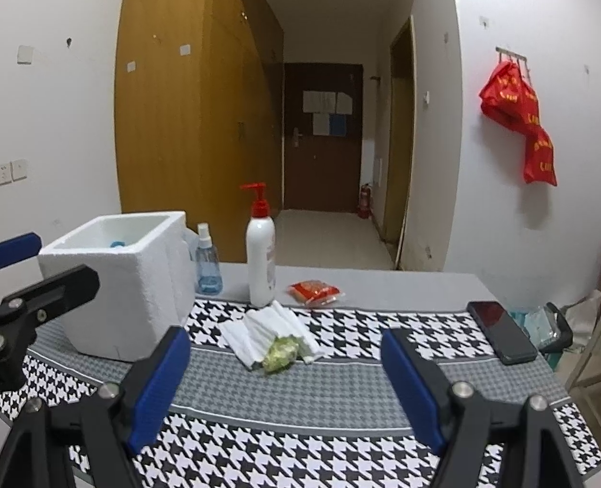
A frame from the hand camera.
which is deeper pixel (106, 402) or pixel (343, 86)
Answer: Pixel (343, 86).
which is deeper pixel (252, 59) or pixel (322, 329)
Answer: Pixel (252, 59).
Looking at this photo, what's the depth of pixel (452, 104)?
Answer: Around 1.19 m.
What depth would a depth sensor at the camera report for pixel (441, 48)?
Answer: Around 1.21 m.
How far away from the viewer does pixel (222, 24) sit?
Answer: Around 1.36 m.
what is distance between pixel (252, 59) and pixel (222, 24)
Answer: Around 0.70 m.
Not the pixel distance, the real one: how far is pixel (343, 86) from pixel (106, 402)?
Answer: Around 3.99 m.
